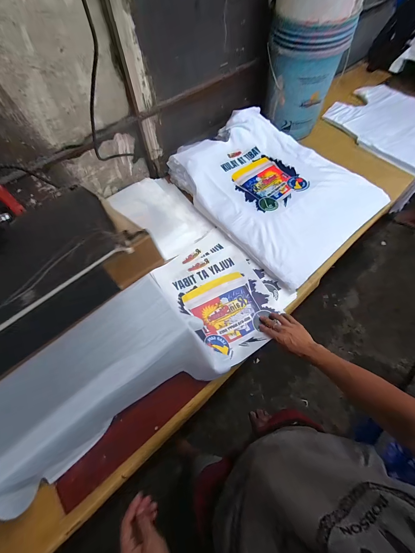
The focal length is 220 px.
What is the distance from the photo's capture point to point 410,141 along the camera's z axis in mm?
1103

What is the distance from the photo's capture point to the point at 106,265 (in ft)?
0.772

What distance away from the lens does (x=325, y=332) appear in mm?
1315

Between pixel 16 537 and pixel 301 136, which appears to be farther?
pixel 301 136

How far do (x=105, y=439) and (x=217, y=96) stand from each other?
122.4cm

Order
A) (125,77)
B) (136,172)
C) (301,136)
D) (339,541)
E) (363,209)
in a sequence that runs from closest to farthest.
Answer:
(339,541) < (125,77) < (363,209) < (136,172) < (301,136)

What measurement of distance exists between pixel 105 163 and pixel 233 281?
0.631 m

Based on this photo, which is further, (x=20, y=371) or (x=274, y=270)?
(x=274, y=270)

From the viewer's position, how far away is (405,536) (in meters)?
0.186

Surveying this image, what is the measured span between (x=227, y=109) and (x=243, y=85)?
104 mm

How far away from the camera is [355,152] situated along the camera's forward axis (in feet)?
3.528

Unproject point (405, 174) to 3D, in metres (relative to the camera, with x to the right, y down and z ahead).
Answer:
(0.845, -0.435, 0.953)

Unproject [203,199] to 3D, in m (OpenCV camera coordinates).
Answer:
(-0.014, -0.282, 0.819)

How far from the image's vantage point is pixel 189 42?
0.752m

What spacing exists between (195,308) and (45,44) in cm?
75.0

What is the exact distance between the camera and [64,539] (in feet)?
1.540

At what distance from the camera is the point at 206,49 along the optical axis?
79.0 centimetres

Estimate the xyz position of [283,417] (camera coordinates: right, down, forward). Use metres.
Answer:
(0.229, 0.425, 0.673)

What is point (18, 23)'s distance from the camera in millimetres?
484

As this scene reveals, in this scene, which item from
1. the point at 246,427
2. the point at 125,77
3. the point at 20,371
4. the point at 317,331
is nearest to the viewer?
the point at 20,371

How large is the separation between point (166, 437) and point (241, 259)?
0.548 m

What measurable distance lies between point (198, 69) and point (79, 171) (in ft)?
1.867

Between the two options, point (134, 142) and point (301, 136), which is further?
point (301, 136)
